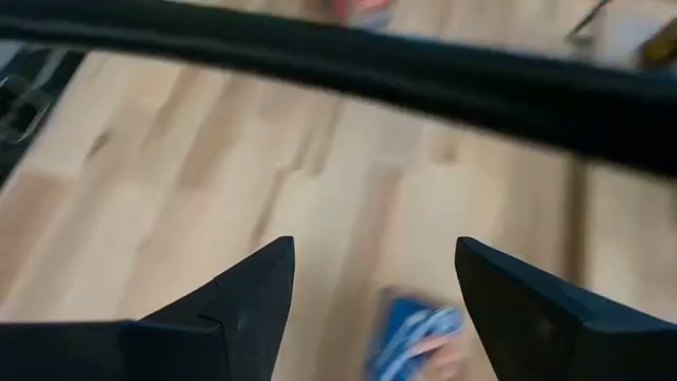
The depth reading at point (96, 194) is 0.32m.
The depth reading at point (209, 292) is 0.07m.
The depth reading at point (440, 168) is 0.36m.
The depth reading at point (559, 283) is 0.07m.
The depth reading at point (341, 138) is 0.36m.
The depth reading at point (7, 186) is 0.31m.
